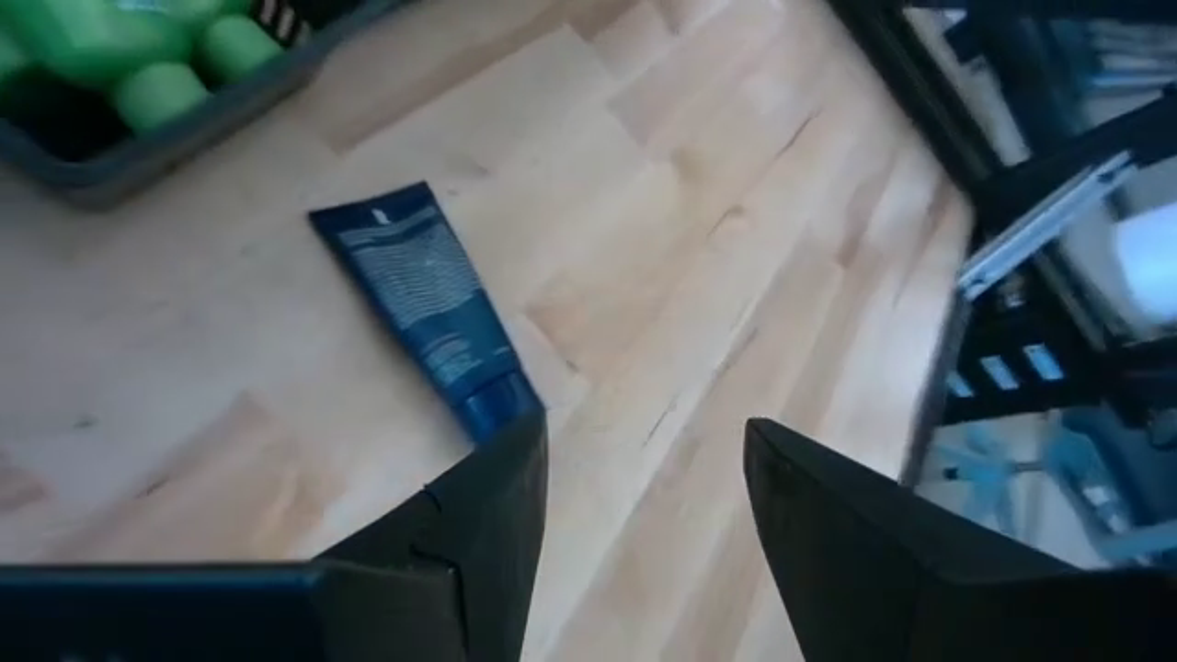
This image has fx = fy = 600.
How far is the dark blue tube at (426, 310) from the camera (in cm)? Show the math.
Physical span ≈ 3.6 cm
Edge pixels: (392, 330), (478, 281)
Apparent span = √((478 - 392)² + (330 - 281)²) = 99 px
Depth = focal length · physical span / apparent span = 600 · 3.6 / 99 = 21.8 cm
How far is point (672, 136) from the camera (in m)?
0.33
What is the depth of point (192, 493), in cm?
16.9
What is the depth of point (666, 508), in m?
0.27
